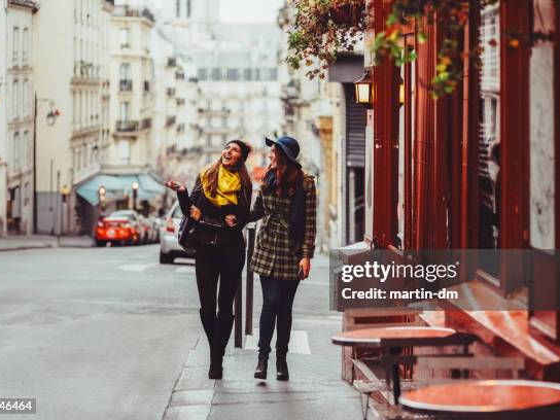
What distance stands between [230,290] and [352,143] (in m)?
26.3

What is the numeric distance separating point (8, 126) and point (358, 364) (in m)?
57.4

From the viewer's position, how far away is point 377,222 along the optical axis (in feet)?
37.0

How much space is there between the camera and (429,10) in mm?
5843

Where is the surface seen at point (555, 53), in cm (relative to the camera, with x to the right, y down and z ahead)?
(112, -64, 555)

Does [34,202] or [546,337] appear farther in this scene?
[34,202]

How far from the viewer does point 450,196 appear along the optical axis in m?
8.19

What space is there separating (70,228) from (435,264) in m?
66.4

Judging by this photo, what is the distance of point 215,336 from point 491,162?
3757mm

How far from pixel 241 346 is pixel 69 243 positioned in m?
48.0

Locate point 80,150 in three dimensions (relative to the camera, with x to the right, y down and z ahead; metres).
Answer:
(-11.53, -3.43, 78.69)

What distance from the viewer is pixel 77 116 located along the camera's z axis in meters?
77.6

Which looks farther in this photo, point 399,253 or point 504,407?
point 399,253

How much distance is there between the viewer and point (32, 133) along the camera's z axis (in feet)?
232

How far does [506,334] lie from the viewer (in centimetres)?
623

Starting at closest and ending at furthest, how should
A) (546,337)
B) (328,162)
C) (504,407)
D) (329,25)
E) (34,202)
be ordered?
(504,407) < (546,337) < (329,25) < (328,162) < (34,202)

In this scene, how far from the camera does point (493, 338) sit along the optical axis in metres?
6.43

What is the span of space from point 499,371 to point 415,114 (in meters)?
3.54

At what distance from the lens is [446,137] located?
830cm

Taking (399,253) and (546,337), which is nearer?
(546,337)

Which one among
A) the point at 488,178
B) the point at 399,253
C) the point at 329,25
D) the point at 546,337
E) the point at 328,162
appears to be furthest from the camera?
the point at 328,162

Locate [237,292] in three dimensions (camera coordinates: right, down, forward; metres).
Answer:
(-0.38, 0.74, 12.13)

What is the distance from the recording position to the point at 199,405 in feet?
29.9
